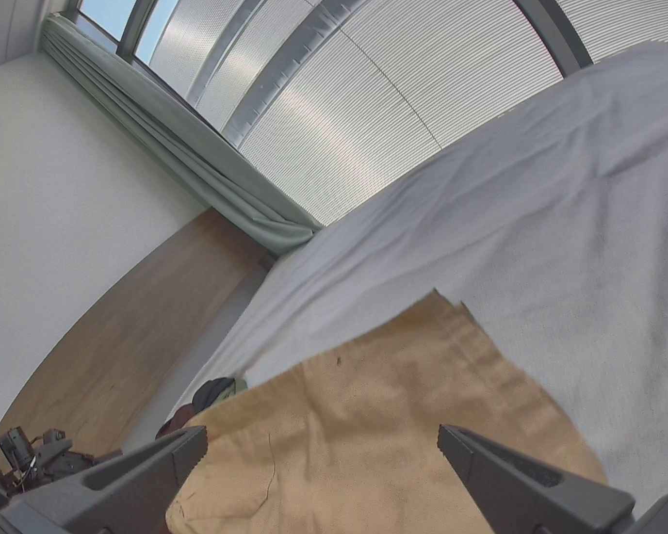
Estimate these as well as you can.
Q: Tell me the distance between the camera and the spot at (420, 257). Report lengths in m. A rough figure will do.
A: 0.39 m
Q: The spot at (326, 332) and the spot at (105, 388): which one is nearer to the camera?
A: the spot at (326, 332)
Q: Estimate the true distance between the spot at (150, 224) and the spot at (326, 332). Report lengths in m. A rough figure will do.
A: 1.08 m
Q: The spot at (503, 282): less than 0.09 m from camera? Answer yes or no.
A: no
